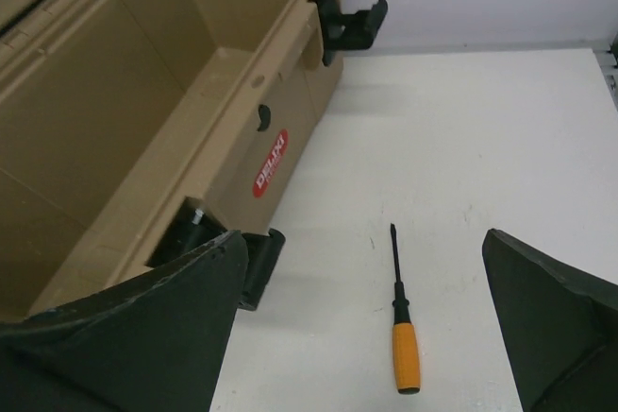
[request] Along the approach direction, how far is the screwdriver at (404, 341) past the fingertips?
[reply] 3.9 cm.
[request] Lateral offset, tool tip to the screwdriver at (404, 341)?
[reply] Right: 3.1 cm.
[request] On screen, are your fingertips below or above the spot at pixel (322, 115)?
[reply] Below.
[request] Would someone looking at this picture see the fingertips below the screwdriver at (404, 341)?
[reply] No.
